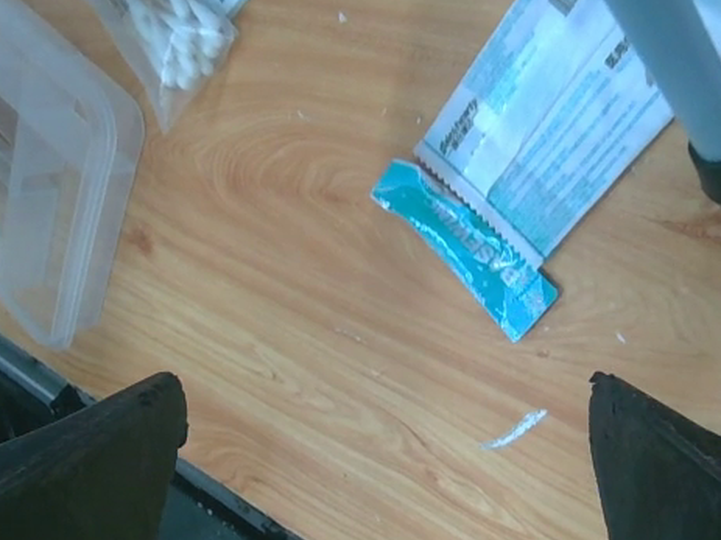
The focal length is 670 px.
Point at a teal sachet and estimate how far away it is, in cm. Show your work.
Pixel: (466, 249)
Opposite edges: (390, 165), (540, 318)
Apparent size = √((540 − 390)² + (318 − 165)²) = 214 px
Physical size ≈ 7.4 cm
Distance from the camera = focal length × physical size ÷ apparent size = 670 × 7.4 ÷ 214 = 23.2 cm
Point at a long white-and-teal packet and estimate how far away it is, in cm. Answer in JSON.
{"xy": [578, 80], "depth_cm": 19.6}
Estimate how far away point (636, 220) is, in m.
0.200
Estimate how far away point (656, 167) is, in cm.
19.3
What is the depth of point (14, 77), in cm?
35.0
